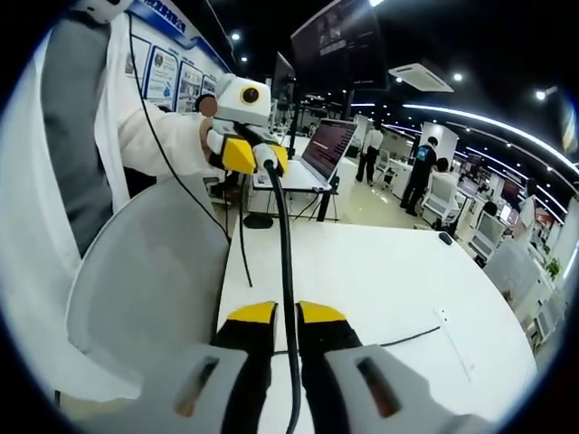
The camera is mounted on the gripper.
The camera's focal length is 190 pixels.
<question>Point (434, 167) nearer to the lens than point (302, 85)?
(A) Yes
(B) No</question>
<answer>(B) No</answer>
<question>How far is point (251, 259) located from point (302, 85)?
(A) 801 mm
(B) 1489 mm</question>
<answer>(A) 801 mm</answer>
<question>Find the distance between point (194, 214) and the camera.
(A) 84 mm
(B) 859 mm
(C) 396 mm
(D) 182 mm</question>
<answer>(C) 396 mm</answer>
